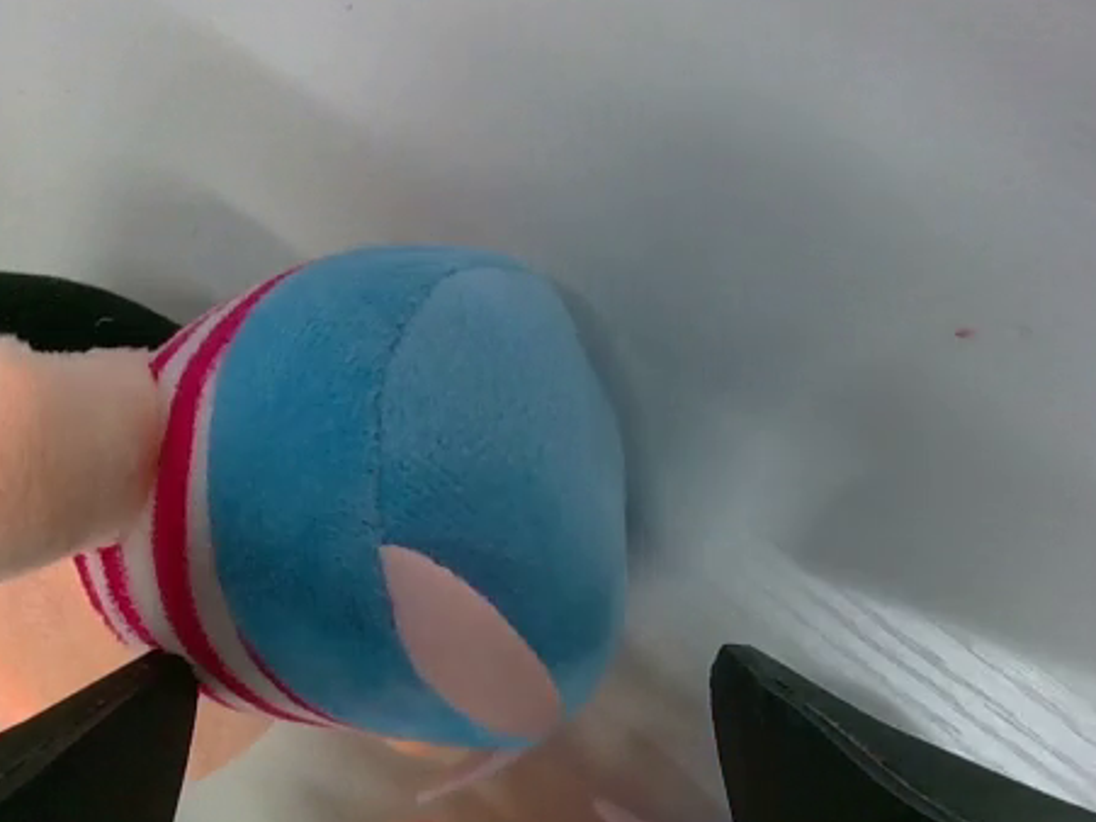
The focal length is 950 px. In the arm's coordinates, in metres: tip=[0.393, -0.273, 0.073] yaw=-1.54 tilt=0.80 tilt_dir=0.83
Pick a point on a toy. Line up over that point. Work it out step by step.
Toy: at (346, 492)
Where the gripper would land: (448, 670)
Offset right in the picture ≈ 0.009 m (measured in the arm's xy plane; from this camera angle, the point appears left of the landing spot)
Offset up in the picture ≈ 0.038 m
Picture right, in the arm's axes = (cos(yaw), sin(yaw)) = (cos(-1.54), sin(-1.54)) = (0.031, -1.000)
Picture up, in the arm's axes = (-sin(yaw), cos(yaw)) = (1.000, 0.031)
Move = offset right * picture right + offset up * picture up = 0.009 * (0.031, -1.000) + 0.038 * (1.000, 0.031) = (0.038, -0.008) m
New position = tip + move = (0.393, -0.273) + (0.038, -0.008) = (0.431, -0.281) m
Length of the move = sqrt(0.038^2 + (-0.008)^2) = 0.039 m
Lined up already (within 0.02 m)? 0.039 >= 0.02, so no
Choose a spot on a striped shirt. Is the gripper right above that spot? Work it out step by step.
Striped shirt: at (151, 584)
Where the gripper would land: (448, 670)
Offset right in the picture ≈ -0.021 m
Offset up in the picture ≈ 0.022 m
Picture right, in the arm's axes = (cos(yaw), sin(yaw)) = (cos(-1.54), sin(-1.54)) = (0.031, -1.000)
Picture up, in the arm's axes = (-sin(yaw), cos(yaw)) = (1.000, 0.031)
Move = offset right * picture right + offset up * picture up = -0.021 * (0.031, -1.000) + 0.022 * (1.000, 0.031) = (0.021, 0.022) m
New position = tip + move = (0.393, -0.273) + (0.021, 0.022) = (0.414, -0.251) m
Length of the move = sqrt(0.021^2 + 0.022^2) = 0.030 m
Lined up (within 0.02 m)? 0.030 >= 0.02, so no
